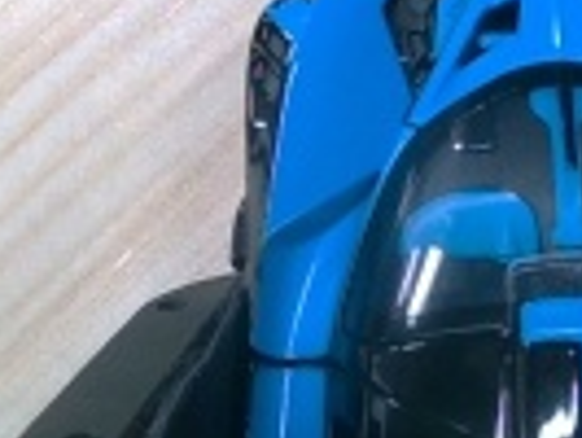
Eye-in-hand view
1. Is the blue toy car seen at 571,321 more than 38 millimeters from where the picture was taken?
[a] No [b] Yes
b
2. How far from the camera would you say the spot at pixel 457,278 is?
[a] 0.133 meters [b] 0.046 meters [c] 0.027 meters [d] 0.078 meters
d
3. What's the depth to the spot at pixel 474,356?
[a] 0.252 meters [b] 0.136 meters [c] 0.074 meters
c
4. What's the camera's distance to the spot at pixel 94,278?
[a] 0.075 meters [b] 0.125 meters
b
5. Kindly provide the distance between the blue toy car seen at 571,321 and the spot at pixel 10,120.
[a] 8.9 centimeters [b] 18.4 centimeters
a
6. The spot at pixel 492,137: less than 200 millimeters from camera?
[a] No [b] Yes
b
